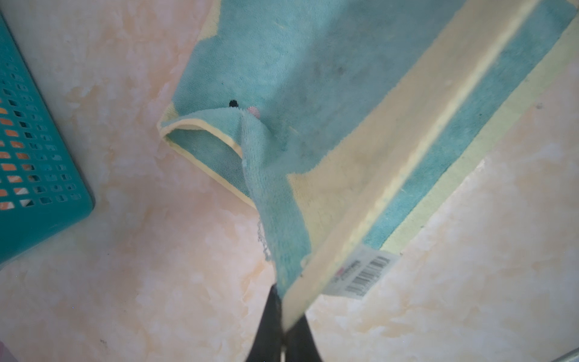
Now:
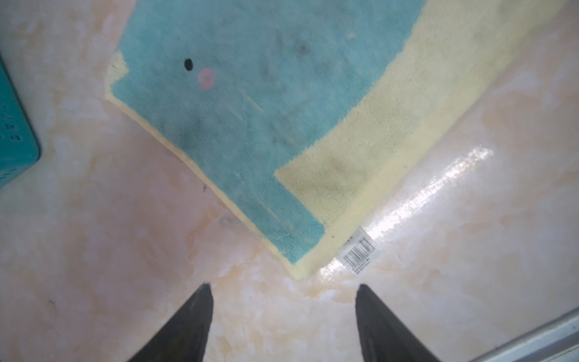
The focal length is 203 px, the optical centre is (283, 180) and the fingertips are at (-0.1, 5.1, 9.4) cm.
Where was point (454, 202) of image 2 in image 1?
[490, 251]
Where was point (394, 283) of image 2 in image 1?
[438, 319]
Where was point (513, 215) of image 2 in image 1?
[543, 261]
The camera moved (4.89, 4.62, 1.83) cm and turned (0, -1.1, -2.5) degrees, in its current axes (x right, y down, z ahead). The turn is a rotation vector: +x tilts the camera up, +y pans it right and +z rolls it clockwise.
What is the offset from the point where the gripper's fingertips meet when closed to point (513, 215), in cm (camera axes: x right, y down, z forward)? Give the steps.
In image 1: (543, 261)
Lens distortion: small
With the camera's turn undone = (543, 261) rotated by (0, 1.1, 2.5) degrees = (550, 275)
Disparity in y = 275 - 215 = 60 px
Pixels from centre = 275 - 180 = 95 px
Depth = (focal length * move down - pixels from centre * move ahead) / disparity = (203 * 4.62 - 95 * 1.83) / 60 = (937.86 - 173.85) / 60 = 764.01 / 60 = 12.7 cm
Right of the camera = (x - centre x) * depth / focal length = (513 - 283) * 12.7 / 203 = 14.4 cm
Down from the camera = (y - centre y) * depth / focal length = (215 - 180) * 12.7 / 203 = 2.2 cm
From the fingertips = (right, down, depth) - fingertips = (14.4, 2.2, 12.7) - (-0.1, 5.1, 9.4) = (14.5, -2.9, 3.3) cm
Is that point where the fingertips would close? no
